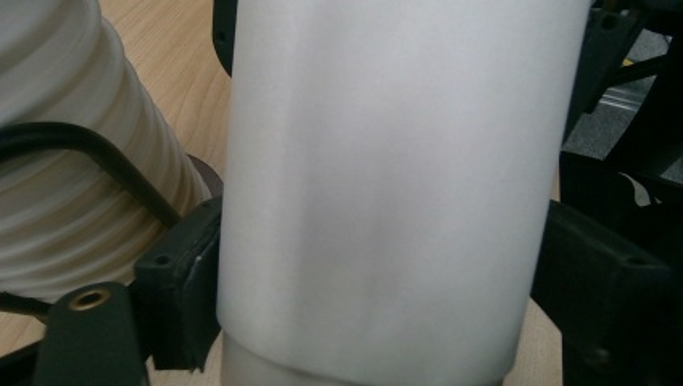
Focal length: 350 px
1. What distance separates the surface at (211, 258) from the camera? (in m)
About 0.076 m.
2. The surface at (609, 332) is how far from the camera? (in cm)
About 6.4 cm.
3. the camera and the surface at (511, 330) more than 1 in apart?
Yep.
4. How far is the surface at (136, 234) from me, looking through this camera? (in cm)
About 12.8 cm.
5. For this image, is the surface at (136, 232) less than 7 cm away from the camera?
Nope.
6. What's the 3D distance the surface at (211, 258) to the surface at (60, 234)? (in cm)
About 6.3 cm.
